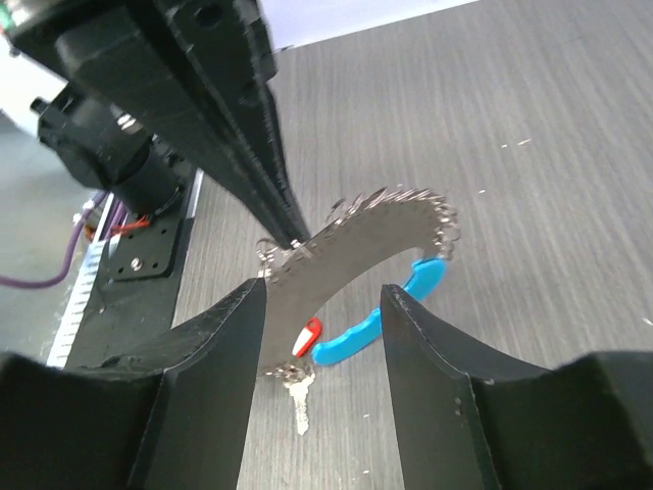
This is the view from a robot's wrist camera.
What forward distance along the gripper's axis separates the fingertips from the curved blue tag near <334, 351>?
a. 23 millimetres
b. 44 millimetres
b.
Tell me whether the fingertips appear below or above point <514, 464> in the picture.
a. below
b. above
b.
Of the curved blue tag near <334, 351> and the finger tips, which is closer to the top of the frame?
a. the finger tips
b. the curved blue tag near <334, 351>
a.
